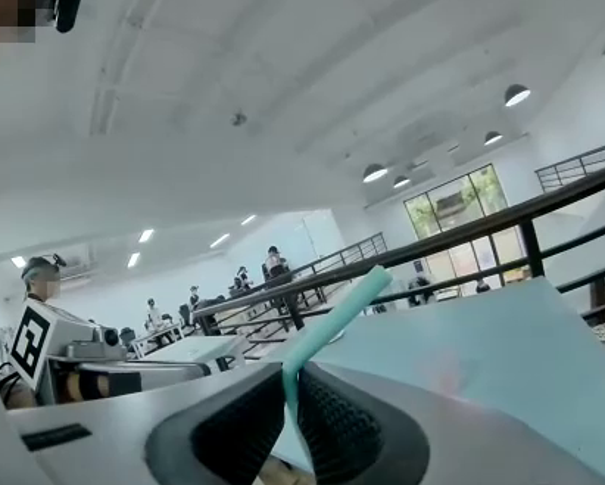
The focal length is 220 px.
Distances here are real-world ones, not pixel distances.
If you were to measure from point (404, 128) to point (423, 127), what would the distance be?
67.7 centimetres

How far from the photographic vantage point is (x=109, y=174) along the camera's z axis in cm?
211.0

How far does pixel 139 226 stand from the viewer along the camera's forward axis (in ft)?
7.608

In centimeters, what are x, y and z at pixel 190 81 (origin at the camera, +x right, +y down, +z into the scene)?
(-138.0, -205.1, 227.7)

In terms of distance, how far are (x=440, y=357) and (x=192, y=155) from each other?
3700 mm

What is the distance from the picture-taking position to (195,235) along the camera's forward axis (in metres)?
5.454

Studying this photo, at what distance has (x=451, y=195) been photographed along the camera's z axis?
6.197 m

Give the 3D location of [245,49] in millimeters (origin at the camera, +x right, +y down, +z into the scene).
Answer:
(-666, -2366, 2182)

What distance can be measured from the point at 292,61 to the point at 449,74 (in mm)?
3314

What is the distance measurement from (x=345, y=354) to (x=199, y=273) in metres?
5.466

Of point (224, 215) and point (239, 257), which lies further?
point (239, 257)

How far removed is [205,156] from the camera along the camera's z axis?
10.708 ft

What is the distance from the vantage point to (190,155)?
3.064m

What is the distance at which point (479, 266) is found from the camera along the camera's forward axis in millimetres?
6132

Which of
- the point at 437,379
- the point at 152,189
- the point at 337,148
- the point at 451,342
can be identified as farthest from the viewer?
the point at 337,148

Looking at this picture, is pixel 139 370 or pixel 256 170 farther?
pixel 256 170

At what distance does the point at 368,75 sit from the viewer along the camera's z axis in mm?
3386
